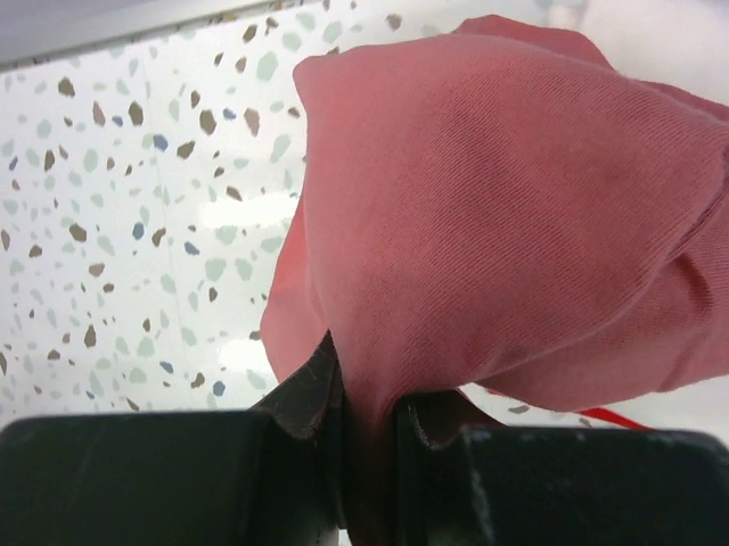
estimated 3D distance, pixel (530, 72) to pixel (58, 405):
55.0 centimeters
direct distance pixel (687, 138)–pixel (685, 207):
1.5 centimeters
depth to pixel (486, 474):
3.1 centimeters
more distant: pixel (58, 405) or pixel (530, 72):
pixel (58, 405)
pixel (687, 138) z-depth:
9.4 centimeters
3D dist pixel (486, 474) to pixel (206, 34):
39.4 centimeters
